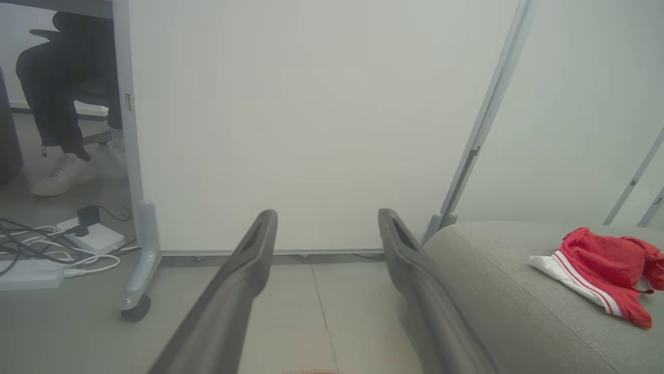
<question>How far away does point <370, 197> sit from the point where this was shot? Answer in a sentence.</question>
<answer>It's roughly 856 millimetres from the lens.</answer>
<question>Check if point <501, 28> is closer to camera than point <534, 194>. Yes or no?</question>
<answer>Yes</answer>
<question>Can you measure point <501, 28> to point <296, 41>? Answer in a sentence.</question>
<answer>They're about 608 millimetres apart.</answer>
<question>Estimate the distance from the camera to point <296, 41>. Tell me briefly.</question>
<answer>Estimated at 593 millimetres.</answer>
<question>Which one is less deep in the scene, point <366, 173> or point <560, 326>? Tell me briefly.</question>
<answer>Going with point <560, 326>.</answer>
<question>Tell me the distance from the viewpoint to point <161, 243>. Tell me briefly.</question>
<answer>Roughly 719 millimetres.</answer>
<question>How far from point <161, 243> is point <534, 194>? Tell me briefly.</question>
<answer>Just about 1447 millimetres.</answer>
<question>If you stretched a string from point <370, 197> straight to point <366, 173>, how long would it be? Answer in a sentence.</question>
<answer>I get 92 millimetres.</answer>
